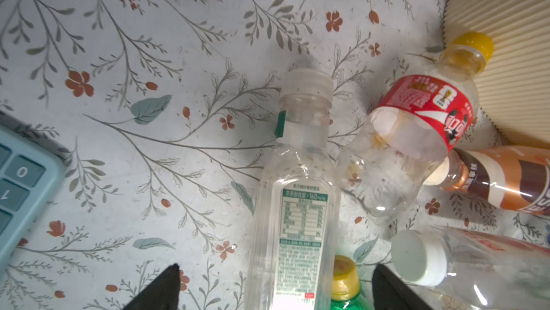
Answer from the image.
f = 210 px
Which lateral side of the brown Nescafe bottle, as seen in the photo, are the fingertips on?
Answer:
Left.
Which way — left or right — should the gripper slide to line up with the blue calculator?
Answer:
Left.
